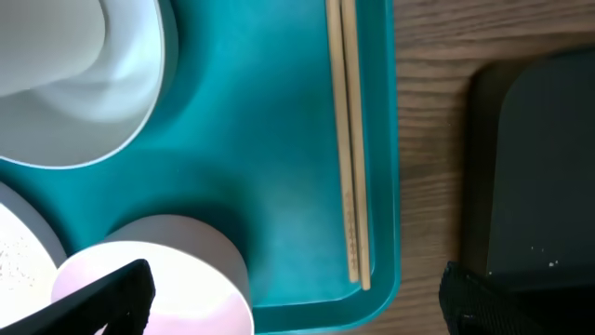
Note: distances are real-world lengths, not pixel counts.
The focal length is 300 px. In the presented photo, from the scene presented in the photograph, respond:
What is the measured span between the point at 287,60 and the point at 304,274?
0.150 m

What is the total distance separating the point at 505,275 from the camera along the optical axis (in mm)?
218

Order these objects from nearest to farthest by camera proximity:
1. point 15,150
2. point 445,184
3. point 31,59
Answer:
point 31,59 < point 15,150 < point 445,184

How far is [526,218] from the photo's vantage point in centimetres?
20.1

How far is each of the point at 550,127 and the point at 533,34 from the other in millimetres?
55

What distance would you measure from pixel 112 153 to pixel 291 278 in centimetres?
15.0

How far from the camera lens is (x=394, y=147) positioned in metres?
0.170

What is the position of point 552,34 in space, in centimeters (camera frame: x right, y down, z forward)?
(13.9, -7.1, 16.1)

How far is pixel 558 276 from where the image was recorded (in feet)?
0.715

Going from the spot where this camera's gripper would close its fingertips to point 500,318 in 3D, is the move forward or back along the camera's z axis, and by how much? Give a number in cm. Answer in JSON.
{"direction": "back", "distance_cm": 2.7}

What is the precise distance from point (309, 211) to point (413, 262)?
88 millimetres

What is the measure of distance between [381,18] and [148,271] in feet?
0.485

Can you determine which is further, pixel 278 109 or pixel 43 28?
pixel 278 109

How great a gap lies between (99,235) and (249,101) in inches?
5.80

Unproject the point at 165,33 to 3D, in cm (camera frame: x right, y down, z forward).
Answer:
(-5.7, -5.8, 13.1)

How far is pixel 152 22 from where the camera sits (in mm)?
153

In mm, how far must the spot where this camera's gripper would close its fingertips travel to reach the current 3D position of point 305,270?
134

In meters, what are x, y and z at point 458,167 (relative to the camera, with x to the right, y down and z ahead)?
(0.104, 0.001, 0.190)

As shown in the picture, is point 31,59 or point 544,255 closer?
point 31,59

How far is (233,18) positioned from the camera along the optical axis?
0.519 ft

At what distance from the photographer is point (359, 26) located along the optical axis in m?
0.157

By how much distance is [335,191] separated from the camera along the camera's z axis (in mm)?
197

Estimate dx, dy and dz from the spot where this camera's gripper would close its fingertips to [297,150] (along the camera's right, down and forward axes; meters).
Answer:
(0.002, -0.045, 0.092)

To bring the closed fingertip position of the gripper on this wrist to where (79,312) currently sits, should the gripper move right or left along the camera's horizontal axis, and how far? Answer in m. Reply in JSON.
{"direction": "left", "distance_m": 0.046}

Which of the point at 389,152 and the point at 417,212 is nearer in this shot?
the point at 389,152

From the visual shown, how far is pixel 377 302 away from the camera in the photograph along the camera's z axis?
21.7 centimetres

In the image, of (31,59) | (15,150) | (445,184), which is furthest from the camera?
(445,184)
